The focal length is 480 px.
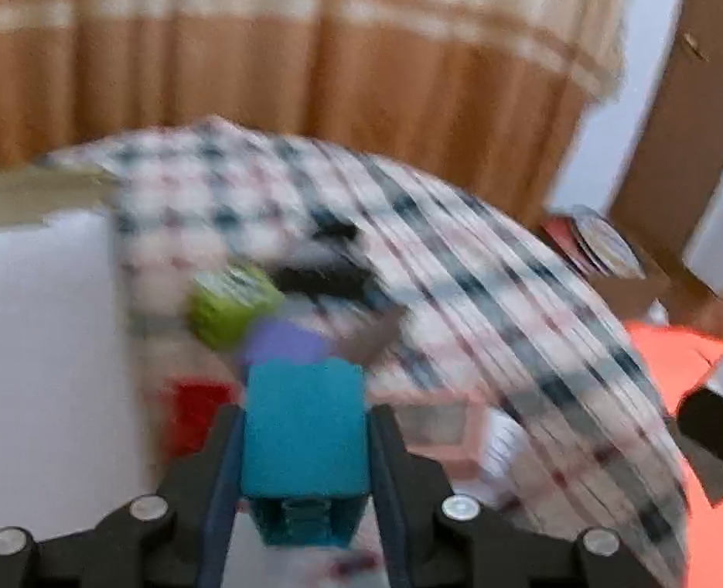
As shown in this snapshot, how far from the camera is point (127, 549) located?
0.060 metres

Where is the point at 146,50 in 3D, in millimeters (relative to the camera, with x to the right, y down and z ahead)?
(-265, -315, 503)

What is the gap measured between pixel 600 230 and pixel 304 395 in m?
1.243

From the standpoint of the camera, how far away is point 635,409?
0.915 ft

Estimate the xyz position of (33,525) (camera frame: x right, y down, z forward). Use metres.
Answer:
(-0.127, 0.093, 0.138)

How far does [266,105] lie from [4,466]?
56.4 cm

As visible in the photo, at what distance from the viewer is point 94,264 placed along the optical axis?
265 mm

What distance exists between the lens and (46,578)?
0.054m

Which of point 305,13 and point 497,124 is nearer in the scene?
point 305,13

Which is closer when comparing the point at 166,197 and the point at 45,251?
the point at 45,251

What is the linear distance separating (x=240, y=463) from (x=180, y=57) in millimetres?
581

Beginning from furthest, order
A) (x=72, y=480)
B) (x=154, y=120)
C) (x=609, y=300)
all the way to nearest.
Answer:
(x=609, y=300) → (x=154, y=120) → (x=72, y=480)

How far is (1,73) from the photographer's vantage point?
1.445 ft

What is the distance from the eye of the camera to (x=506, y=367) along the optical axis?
295mm

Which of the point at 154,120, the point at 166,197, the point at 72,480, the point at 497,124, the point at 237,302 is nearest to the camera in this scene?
the point at 72,480

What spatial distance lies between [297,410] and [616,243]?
49.91 inches

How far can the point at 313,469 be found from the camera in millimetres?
101

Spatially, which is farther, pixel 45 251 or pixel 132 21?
pixel 132 21

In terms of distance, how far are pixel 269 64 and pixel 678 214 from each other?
1803 millimetres

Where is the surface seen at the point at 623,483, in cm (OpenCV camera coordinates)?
(15.7, 10.8, 23.1)

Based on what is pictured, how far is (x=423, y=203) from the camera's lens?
0.428m

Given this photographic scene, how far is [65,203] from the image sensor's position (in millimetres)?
288

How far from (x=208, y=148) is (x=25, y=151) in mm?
355
